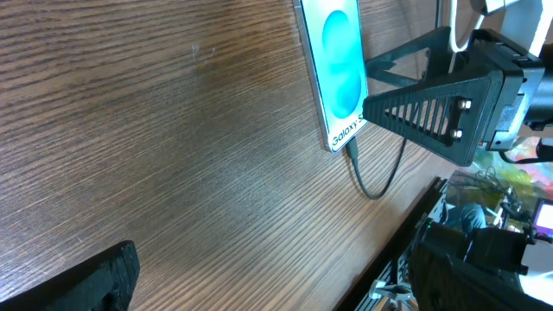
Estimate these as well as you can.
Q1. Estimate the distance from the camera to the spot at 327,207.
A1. 29.7 cm

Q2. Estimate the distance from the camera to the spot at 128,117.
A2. 14.2 cm

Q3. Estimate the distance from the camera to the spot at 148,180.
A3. 15.6 cm

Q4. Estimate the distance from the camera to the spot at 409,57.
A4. 35.1 cm

